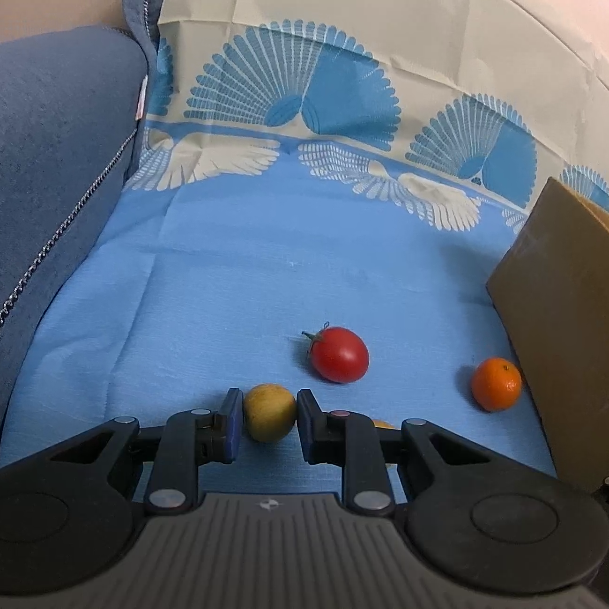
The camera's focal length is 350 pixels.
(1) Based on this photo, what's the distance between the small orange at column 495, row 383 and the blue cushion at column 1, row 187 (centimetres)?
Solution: 32
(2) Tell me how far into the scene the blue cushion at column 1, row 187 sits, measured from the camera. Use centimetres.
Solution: 13
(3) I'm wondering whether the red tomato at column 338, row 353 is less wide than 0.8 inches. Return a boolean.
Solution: False
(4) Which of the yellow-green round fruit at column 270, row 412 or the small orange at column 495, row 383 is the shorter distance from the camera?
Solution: yellow-green round fruit
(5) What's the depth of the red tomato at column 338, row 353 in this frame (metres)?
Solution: 0.19
